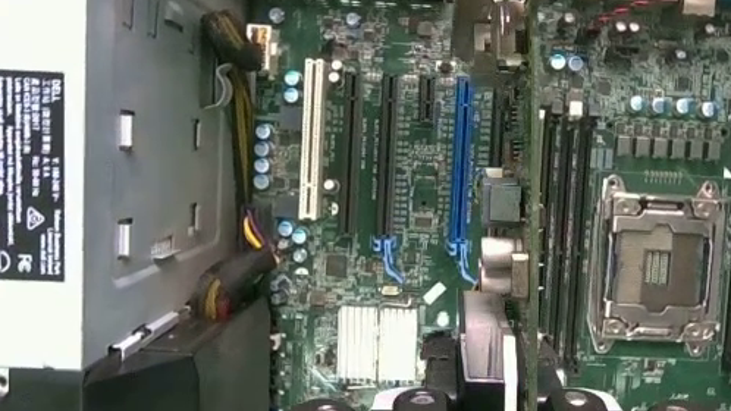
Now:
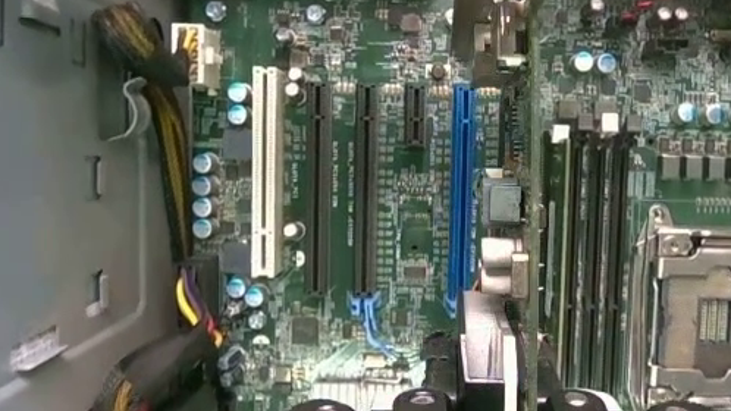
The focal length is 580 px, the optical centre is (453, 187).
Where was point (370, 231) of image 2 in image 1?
[390, 188]
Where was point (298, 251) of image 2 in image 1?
[333, 203]
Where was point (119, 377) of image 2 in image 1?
[211, 277]
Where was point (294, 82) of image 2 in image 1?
[335, 72]
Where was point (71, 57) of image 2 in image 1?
[187, 47]
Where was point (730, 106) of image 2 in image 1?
[672, 100]
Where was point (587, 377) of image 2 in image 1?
[555, 310]
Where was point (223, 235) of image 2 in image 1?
[276, 188]
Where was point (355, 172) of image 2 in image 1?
[380, 142]
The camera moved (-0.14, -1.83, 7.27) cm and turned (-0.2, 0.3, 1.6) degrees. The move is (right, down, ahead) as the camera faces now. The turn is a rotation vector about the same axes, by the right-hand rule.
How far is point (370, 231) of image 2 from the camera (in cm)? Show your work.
Match in image 1: (390, 188)
Lens distortion: small
Corrected for the turn = (390, 188) rotated by (0.2, -0.3, -1.6) degrees = (387, 188)
Parallax in y = 188 - 231 = -43 px
Pixels from centre = 188 - 187 = 1 px
Depth = (focal length * move down - pixels from centre * move ahead) / parallax = (580 * (-1.83) - 1 * 7.27) / (-43) = (-1061.4 - 7.27) / (-43) = -1068.67 / (-43) = 24.9 cm
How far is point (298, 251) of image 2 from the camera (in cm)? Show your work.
Match in image 1: (333, 203)
Lens distortion: small
Corrected for the turn = (333, 203) rotated by (0.2, -0.3, -1.6) degrees = (330, 204)
Parallax in y = 204 - 251 = -47 px
Pixels from centre = 204 - 187 = 17 px
Depth = (focal length * move down - pixels from centre * move ahead) / parallax = (580 * (-1.83) - 17 * 7.27) / (-47) = (-1061.4 - 123.59) / (-47) = -1184.99 / (-47) = 25.2 cm
